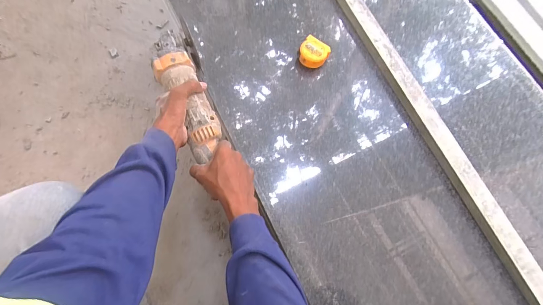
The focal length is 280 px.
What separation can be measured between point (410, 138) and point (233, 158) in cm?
34.8

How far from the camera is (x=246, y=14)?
2.047 feet

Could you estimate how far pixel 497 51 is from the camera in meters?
0.615

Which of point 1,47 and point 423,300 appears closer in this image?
point 423,300

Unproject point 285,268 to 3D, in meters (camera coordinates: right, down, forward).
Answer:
(0.018, 0.149, 0.361)

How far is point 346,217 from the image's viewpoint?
51.1 cm

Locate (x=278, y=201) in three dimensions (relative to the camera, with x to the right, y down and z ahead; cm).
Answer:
(1.3, 9.0, 51.1)

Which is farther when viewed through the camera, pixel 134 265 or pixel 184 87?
pixel 184 87

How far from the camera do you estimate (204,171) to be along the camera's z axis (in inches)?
17.83

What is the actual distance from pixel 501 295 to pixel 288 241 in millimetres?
374

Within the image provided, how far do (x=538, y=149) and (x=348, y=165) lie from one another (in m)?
0.374

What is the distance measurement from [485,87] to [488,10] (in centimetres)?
21.9

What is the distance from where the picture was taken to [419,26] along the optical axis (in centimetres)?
62.8

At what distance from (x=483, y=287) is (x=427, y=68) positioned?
42.6cm

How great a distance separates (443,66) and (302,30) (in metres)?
0.309

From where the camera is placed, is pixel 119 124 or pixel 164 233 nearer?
pixel 164 233

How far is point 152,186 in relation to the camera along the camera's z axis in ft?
1.251

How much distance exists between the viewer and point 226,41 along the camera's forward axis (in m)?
0.602

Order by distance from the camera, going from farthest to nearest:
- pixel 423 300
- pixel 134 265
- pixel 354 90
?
pixel 354 90
pixel 423 300
pixel 134 265

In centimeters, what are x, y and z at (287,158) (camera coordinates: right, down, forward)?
(3.0, 1.2, 53.7)

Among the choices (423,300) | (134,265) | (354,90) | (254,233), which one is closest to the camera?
(134,265)

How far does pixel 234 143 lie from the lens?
1.773 ft

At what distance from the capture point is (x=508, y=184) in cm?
54.1
